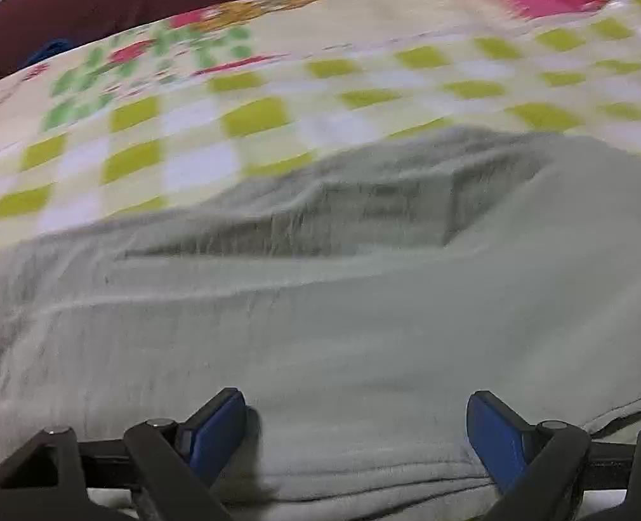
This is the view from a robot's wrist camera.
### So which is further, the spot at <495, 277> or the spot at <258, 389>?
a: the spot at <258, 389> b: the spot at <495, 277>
b

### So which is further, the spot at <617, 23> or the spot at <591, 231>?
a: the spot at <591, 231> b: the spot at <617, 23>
b

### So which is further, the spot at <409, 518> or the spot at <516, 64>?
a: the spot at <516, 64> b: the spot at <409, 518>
a

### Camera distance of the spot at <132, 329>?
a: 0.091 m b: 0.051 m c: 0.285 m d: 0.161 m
d

